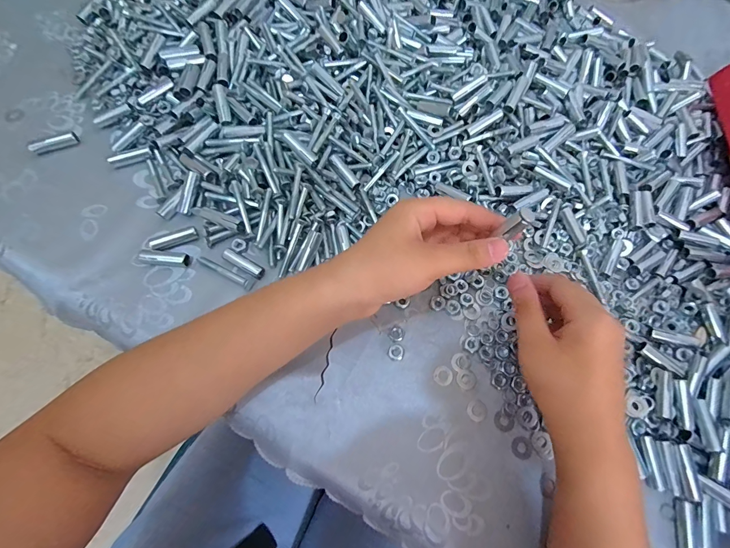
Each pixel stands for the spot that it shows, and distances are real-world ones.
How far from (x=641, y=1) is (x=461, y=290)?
57.8 centimetres

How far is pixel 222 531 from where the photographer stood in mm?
392

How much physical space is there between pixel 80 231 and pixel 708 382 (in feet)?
1.86

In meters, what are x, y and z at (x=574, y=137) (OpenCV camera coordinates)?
(0.223, -0.144, 0.365)

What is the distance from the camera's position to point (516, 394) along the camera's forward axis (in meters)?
0.29

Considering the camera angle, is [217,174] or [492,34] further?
[492,34]

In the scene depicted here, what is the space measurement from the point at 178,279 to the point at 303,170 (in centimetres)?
15.0

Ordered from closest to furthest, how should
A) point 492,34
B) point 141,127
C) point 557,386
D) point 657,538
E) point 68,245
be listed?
1. point 557,386
2. point 657,538
3. point 68,245
4. point 141,127
5. point 492,34

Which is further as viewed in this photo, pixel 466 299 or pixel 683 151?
pixel 683 151

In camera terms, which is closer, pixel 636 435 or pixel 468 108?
pixel 636 435

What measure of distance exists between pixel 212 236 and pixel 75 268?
0.12 meters

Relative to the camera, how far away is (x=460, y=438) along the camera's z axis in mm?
279

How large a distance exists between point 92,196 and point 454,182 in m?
0.35

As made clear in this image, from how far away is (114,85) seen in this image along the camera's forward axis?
39.7 cm

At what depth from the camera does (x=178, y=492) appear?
0.42 meters

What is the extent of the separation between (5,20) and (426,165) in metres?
0.52

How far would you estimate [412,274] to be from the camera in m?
0.22

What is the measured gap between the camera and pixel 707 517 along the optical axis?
25.4 cm

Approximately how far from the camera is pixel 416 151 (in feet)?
1.22

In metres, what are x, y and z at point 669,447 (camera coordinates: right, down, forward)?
(0.245, 0.140, 0.267)

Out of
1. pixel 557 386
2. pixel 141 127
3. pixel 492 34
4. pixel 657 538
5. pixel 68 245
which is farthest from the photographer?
pixel 492 34

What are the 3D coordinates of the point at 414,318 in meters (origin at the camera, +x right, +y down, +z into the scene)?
(0.046, 0.041, 0.316)

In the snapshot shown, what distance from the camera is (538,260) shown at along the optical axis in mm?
335
